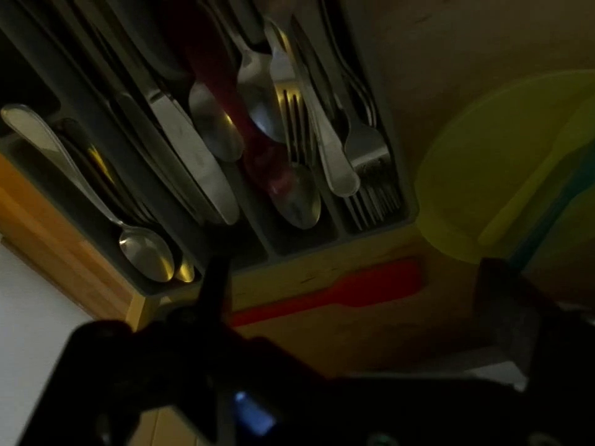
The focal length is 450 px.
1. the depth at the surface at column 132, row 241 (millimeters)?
Its depth is about 375 millimeters.
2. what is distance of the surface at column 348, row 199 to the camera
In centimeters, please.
Close to 35 centimeters.
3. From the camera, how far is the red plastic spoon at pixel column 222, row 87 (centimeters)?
The red plastic spoon at pixel column 222, row 87 sits about 31 centimeters away.
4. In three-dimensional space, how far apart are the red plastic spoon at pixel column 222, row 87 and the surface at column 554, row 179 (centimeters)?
Estimated: 28 centimeters.
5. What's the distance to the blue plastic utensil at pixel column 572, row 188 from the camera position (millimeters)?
It's 376 millimeters away.
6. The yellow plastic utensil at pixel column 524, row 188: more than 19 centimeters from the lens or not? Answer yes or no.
yes
